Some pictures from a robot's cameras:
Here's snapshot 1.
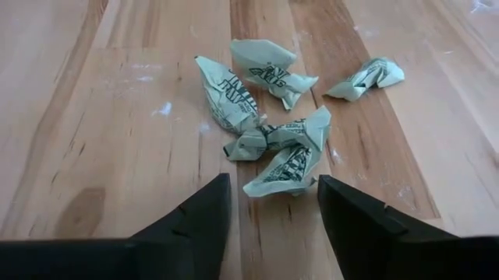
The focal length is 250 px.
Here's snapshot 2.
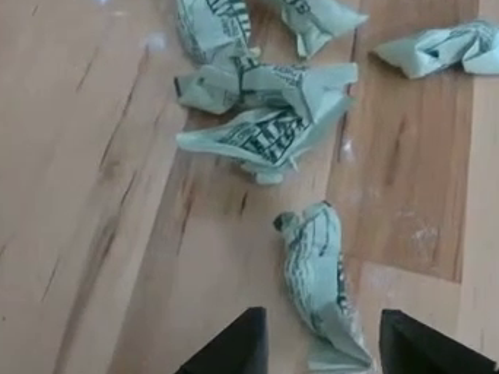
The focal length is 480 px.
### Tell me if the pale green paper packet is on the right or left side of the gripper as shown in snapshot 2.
right

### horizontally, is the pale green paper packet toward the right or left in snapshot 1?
right

